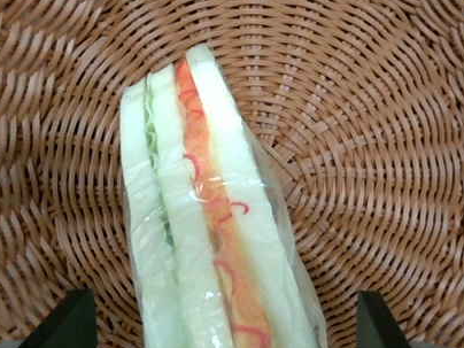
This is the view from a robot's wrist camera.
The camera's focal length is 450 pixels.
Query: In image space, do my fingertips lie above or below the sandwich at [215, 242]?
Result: below
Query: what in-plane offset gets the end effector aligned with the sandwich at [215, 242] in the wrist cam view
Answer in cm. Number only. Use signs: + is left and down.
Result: [0.3, -2.9]
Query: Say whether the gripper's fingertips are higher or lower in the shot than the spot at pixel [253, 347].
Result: higher
